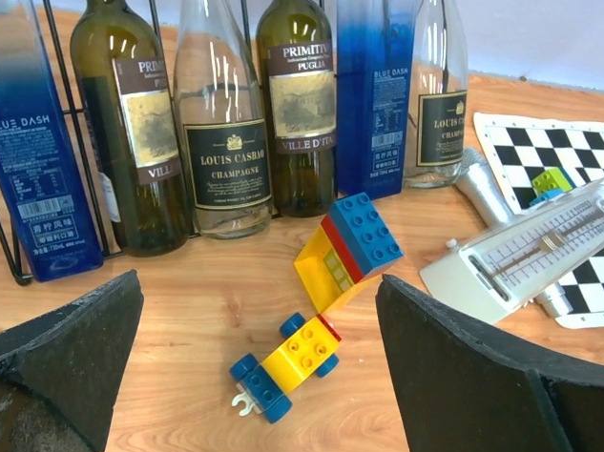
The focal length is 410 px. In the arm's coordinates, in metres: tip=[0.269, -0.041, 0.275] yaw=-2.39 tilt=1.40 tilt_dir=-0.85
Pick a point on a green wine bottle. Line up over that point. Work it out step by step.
Green wine bottle: pixel (136, 142)
Going straight down, the gripper lands at: (208, 391)
Offset right in the image ~ -0.081 m
Offset up in the image ~ 0.174 m
Image right, in the arm's axes = (cos(yaw), sin(yaw)) = (cos(-2.39), sin(-2.39)) = (-0.731, -0.683)
Image up, in the arm's axes = (-sin(yaw), cos(yaw)) = (0.683, -0.731)
Move = offset right * image right + offset up * image up = -0.081 * (-0.731, -0.683) + 0.174 * (0.683, -0.731) = (0.178, -0.072) m
Target = tip + move = (0.269, -0.041) + (0.178, -0.072) = (0.447, -0.113) m
Distance to move = sqrt(0.178**2 + (-0.072)**2) = 0.192 m
Lined up before the move (within 0.02 m)? 0.192 >= 0.02, so no
